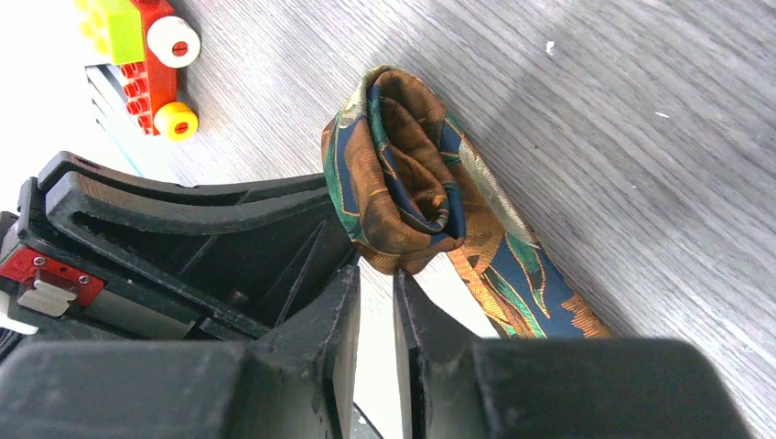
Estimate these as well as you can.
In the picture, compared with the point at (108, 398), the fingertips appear higher.
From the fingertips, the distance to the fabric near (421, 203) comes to 0.03 m.
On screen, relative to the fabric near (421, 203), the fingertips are lower.
